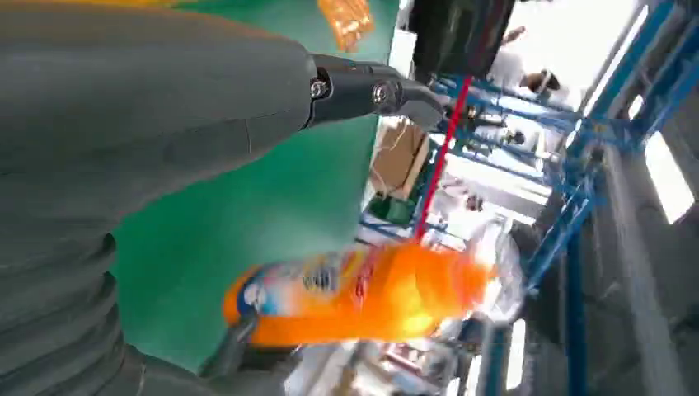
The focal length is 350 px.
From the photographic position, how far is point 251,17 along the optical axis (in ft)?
1.345

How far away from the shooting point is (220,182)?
466 mm
